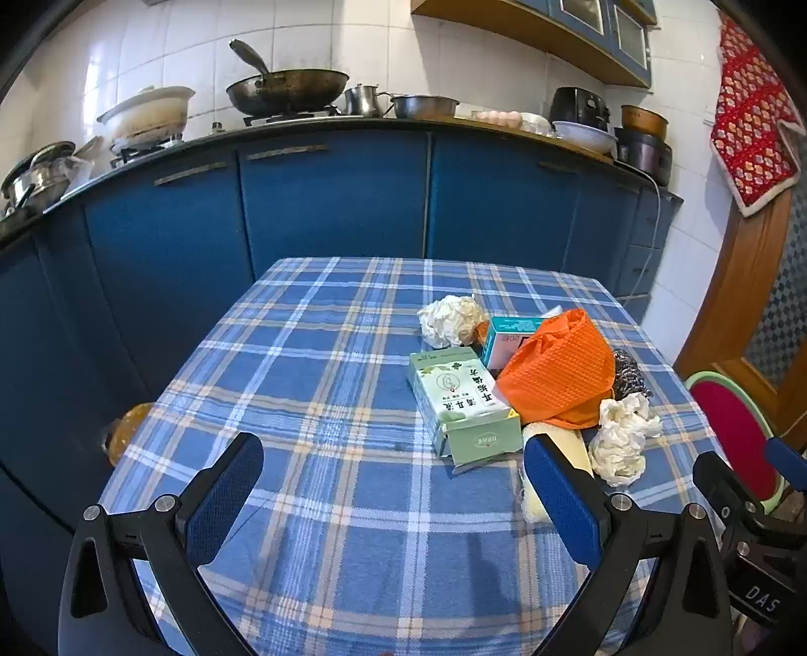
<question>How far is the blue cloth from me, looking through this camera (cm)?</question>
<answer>15.1</answer>
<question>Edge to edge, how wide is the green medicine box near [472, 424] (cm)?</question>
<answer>5.7</answer>
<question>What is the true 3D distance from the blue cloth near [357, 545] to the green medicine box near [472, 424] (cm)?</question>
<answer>10.6</answer>
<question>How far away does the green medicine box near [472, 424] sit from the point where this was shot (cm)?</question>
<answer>19.7</answer>
